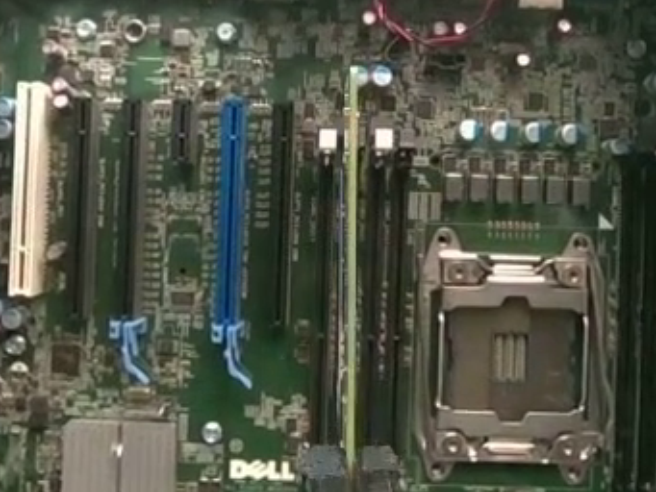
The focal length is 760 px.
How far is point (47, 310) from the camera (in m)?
0.313
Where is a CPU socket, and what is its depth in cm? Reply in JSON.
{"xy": [508, 393], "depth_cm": 30.8}
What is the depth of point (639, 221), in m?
0.311
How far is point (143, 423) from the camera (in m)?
0.308
